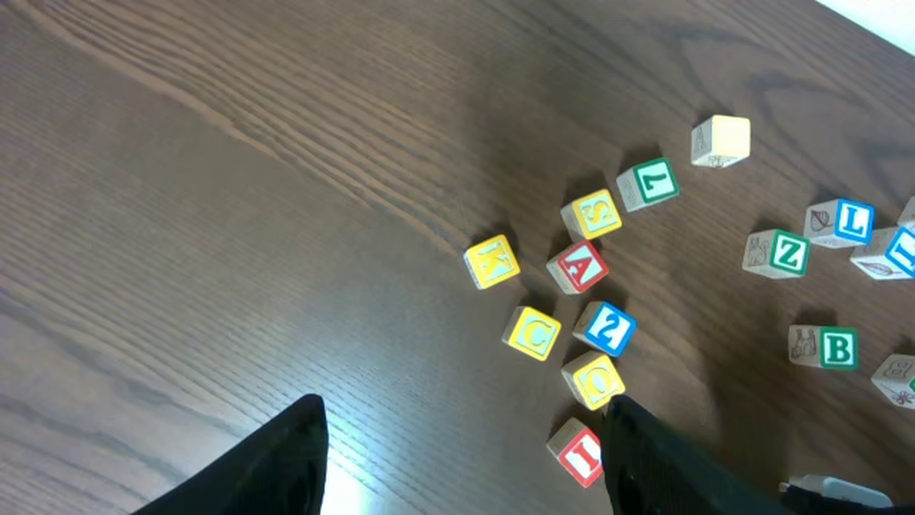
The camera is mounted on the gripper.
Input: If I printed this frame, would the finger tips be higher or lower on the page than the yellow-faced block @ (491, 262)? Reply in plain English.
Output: In the frame, the finger tips appear lower than the yellow-faced block @ (491, 262).
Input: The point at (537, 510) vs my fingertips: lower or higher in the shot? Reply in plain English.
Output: The point at (537, 510) is lower in the shot.
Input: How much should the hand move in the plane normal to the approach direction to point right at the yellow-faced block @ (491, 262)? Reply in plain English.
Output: You'd move 0.8in right and 3.0in down.
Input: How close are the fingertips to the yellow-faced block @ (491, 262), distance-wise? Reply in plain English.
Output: I'd put it at 9.3in.
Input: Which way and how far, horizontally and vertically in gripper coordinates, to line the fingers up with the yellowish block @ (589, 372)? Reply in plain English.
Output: The gripper should go 3.6in right and 5.7in down.
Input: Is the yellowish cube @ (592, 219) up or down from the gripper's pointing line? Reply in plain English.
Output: Go down.
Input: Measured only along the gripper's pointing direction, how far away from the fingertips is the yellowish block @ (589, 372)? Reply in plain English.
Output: 7.4in from the fingertips.
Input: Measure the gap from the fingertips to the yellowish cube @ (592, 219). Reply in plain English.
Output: The yellowish cube @ (592, 219) is 10.5in away.
